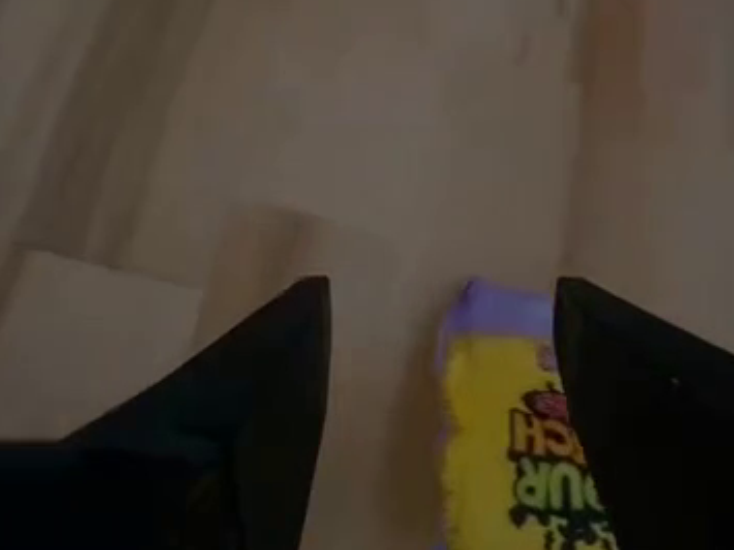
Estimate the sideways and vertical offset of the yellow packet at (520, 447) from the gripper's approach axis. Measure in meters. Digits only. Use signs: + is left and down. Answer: -0.020, 0.051
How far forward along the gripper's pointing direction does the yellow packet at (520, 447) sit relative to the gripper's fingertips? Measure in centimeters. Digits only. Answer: 2.8
